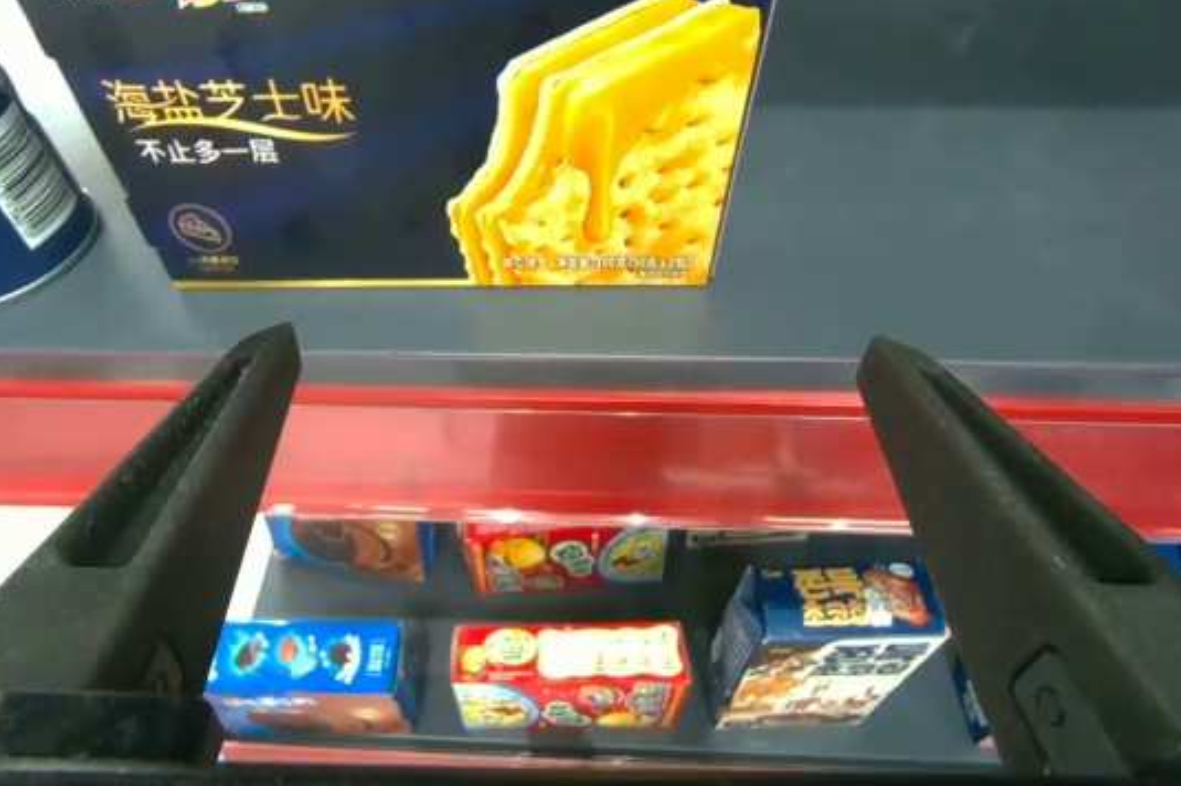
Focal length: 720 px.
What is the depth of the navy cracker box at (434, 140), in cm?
18.6
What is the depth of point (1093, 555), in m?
0.082
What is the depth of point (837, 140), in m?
0.255
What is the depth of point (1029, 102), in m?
0.267
